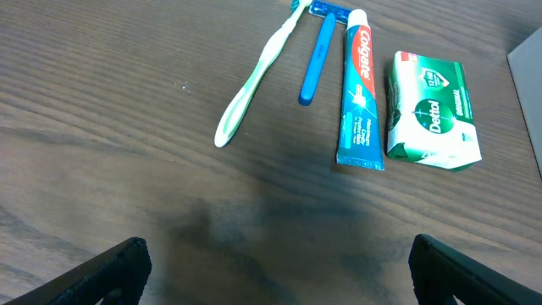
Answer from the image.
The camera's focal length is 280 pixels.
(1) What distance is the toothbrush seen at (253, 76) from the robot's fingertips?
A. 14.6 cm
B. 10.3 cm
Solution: A.
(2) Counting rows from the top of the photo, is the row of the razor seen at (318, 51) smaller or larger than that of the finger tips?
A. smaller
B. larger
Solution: A.
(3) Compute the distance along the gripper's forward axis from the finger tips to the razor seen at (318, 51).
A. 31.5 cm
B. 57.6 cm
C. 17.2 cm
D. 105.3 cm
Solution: C.
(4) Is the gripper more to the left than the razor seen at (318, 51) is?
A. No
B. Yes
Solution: B.
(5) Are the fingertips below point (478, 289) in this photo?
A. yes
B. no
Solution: B.
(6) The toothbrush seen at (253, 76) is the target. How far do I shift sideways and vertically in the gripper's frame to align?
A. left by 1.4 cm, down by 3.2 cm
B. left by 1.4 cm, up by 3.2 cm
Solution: B.
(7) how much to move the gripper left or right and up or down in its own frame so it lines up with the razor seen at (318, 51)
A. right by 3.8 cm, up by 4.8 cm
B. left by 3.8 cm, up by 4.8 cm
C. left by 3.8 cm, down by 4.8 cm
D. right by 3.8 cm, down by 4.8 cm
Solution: A.
